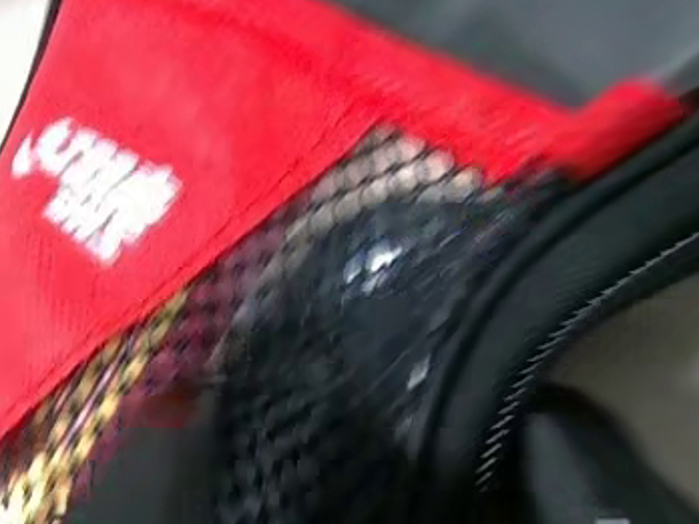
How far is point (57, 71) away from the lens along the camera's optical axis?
13.5cm

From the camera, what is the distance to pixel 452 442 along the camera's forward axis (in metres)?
0.08

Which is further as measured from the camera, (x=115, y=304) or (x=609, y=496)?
(x=115, y=304)

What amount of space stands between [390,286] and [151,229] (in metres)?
0.04

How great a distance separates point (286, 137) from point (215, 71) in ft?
0.06

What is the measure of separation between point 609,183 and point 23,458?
3.46 inches

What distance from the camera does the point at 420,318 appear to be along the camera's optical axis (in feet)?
0.29

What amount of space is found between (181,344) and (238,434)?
1.6 cm

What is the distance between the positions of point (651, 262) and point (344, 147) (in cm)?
4.0

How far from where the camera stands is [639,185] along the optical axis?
0.259 ft

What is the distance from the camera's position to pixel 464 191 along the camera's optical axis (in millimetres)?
89

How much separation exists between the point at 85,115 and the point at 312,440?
7.0 centimetres

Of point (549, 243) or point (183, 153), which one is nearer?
point (549, 243)

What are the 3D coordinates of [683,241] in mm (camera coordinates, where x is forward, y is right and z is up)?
(78, 31, 2)

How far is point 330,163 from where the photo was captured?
10.2 centimetres

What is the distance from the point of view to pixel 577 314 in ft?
0.27

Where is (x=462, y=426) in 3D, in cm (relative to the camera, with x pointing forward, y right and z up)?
(8.3, 1.2, -1.7)

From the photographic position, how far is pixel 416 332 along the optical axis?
0.287 ft

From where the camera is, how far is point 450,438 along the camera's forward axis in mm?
83

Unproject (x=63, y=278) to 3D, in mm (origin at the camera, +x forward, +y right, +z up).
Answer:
(119, -44, -2)

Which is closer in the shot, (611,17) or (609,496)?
(609,496)
